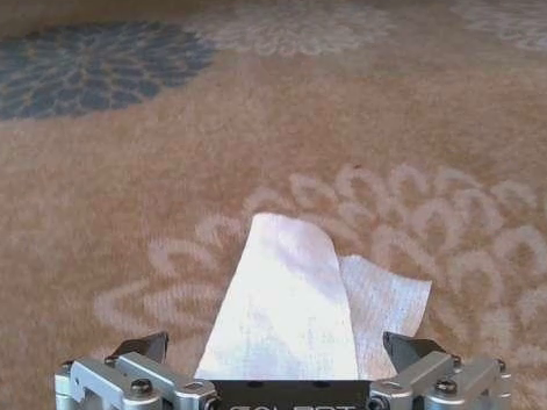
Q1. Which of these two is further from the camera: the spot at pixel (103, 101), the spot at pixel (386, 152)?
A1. Between the spot at pixel (103, 101) and the spot at pixel (386, 152), the greater distance from the camera belongs to the spot at pixel (103, 101).

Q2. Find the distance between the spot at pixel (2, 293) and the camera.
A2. Measured from the camera, the spot at pixel (2, 293) is 0.296 m away.

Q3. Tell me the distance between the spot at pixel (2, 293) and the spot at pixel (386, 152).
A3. Taking depth into account, the spot at pixel (2, 293) and the spot at pixel (386, 152) are 0.340 m apart.

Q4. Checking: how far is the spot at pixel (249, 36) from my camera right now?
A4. Measured from the camera, the spot at pixel (249, 36) is 0.714 m away.

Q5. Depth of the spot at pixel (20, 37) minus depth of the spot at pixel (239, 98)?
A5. From the camera, the spot at pixel (20, 37) is more distant than the spot at pixel (239, 98) by 0.192 m.

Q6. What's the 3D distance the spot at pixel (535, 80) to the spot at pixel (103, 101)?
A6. The 3D distance between the spot at pixel (535, 80) and the spot at pixel (103, 101) comes to 0.519 m.

